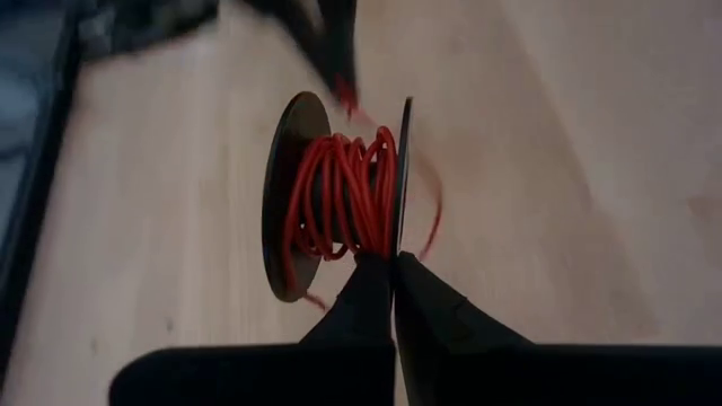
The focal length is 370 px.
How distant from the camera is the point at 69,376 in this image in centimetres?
28.8

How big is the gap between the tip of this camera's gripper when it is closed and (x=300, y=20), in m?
0.137

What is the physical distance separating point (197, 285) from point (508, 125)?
0.266 meters

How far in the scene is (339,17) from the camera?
0.178m

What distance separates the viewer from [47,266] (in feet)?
1.118

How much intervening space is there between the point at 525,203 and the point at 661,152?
0.089 meters

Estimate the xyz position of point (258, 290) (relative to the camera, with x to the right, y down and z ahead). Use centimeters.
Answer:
(-7.8, 6.3, 27.1)

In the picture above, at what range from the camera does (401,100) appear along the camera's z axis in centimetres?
30.0

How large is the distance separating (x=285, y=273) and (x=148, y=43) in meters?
0.441

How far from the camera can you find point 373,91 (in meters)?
0.311

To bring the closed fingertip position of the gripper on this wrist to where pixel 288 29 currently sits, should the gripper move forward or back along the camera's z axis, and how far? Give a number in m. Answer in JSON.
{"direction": "forward", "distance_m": 0.071}

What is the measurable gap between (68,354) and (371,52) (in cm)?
36.3

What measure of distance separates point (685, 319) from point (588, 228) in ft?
0.215

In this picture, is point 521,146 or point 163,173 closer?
point 521,146

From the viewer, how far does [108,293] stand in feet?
1.012

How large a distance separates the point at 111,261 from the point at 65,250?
61 mm

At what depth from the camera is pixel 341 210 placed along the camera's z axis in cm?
10.9

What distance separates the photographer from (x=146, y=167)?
1.161ft

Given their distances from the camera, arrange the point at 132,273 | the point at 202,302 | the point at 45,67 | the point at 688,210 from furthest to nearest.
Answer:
the point at 45,67, the point at 132,273, the point at 202,302, the point at 688,210

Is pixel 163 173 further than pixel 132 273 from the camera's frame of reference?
Yes

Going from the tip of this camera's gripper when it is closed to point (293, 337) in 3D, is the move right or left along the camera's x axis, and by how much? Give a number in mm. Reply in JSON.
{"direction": "left", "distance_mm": 58}

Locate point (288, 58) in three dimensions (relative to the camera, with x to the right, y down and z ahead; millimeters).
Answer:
(-74, -145, 356)

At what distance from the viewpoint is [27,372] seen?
0.301 metres

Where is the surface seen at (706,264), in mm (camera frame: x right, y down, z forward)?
(191, 32, 201)

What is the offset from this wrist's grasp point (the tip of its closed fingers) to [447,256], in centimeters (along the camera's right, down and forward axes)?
(4.6, 1.4, 13.3)

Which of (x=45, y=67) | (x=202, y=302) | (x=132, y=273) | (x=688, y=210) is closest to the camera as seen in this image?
(x=688, y=210)

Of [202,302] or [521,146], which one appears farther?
[202,302]
